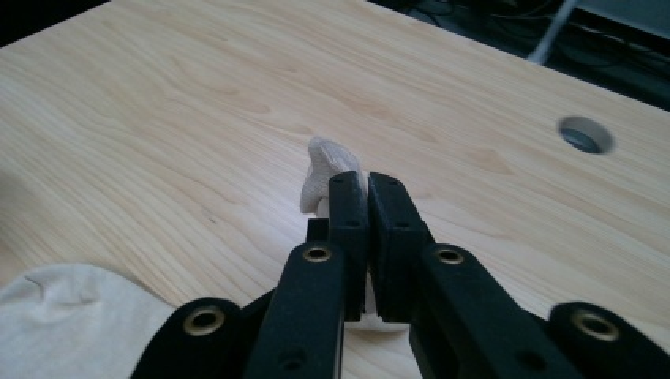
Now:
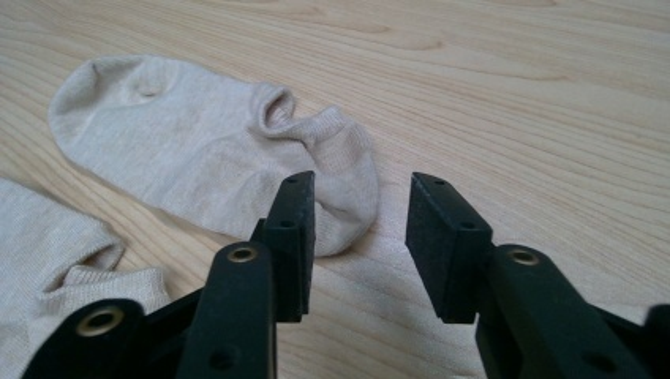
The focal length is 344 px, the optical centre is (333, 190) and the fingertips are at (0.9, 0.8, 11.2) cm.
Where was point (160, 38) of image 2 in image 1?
[220, 153]
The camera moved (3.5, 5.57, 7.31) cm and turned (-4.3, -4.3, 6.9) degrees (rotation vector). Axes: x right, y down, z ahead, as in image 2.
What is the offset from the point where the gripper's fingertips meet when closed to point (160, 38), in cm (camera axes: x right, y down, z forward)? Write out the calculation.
Match in image 1: (220, 153)
Lens distortion: small
With the camera's turn undone = (220, 153) rotated by (4.3, 4.3, -6.9) degrees = (242, 140)
Disparity in y = 140 - 38 = 102 px
Pixels from centre = 140 - 190 = -50 px
Depth = (focal length · move down - pixels from centre · move ahead) / disparity = (344 · 5.57 - (-50) · 7.31) / 102 = (1916.08 - (-365.5)) / 102 = 2281.58 / 102 = 22.4 cm
Right of the camera = (x - centre x) · depth / focal length = (160 - 333) · 22.4 / 344 = -11.3 cm
Down from the camera = (y - centre y) · depth / focal length = (38 - 190) · 22.4 / 344 = -9.9 cm
From the fingertips = (right, down, depth) - fingertips = (-11.3, -9.9, 22.4) - (0.9, 0.8, 11.2) = (-12.2, -10.7, 11.2) cm
Would the fingertips close on that exact spot? no
